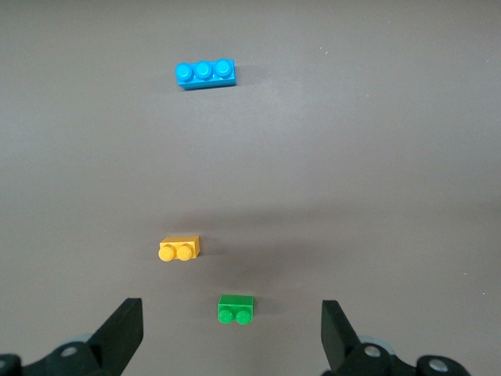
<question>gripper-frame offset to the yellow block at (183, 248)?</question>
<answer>Shift 4.3 inches to the left, 2.6 inches down and 13.8 inches forward.</answer>
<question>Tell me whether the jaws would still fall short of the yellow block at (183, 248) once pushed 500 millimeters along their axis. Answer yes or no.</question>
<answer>no</answer>
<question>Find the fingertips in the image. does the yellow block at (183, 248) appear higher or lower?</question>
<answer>In the image, the yellow block at (183, 248) appears higher than the fingertips.</answer>
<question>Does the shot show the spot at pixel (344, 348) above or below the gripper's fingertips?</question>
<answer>The spot at pixel (344, 348) appears below the gripper's fingertips in the shot.</answer>
